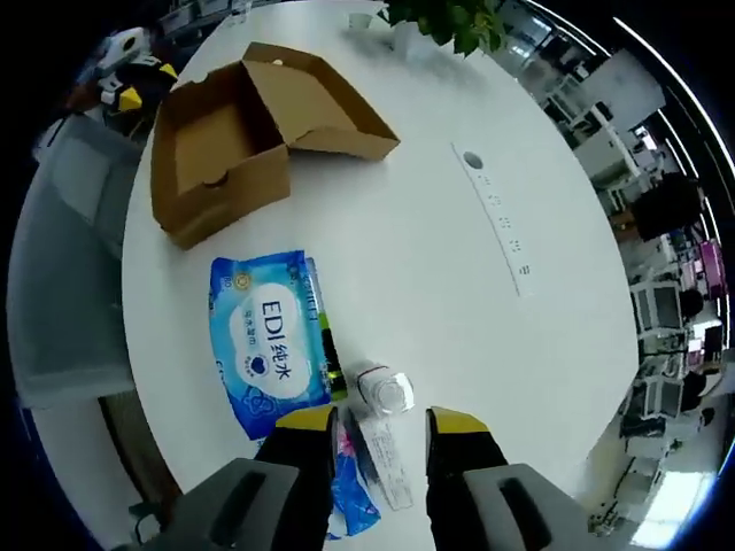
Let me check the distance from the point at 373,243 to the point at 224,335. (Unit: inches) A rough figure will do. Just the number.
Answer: 8
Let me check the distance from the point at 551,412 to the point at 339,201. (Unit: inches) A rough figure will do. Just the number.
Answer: 19
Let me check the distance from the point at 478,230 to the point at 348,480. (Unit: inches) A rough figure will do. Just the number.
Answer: 14
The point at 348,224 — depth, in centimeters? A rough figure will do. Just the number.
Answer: 29
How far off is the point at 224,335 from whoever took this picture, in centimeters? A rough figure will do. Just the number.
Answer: 20
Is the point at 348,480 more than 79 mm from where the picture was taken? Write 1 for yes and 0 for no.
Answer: 1
